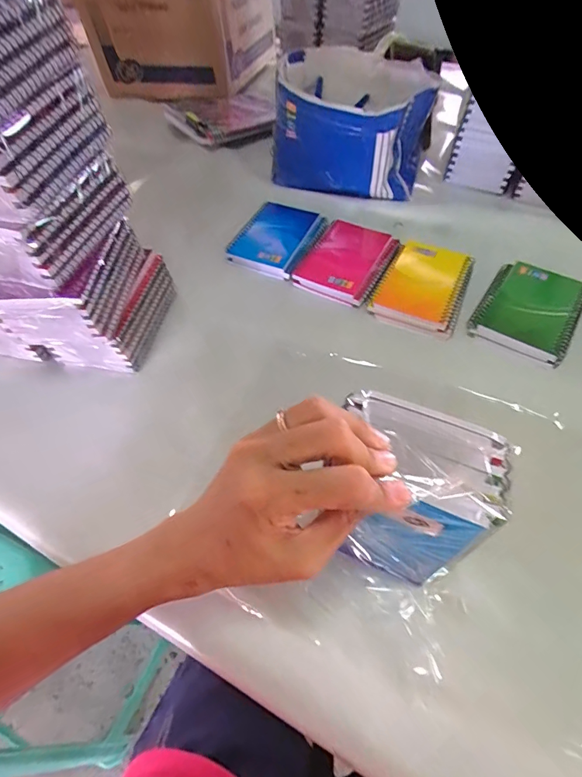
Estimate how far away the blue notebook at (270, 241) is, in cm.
51.5
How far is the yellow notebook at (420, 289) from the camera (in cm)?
46.2
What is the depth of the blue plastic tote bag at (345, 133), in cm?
56.6
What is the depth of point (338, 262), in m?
0.479
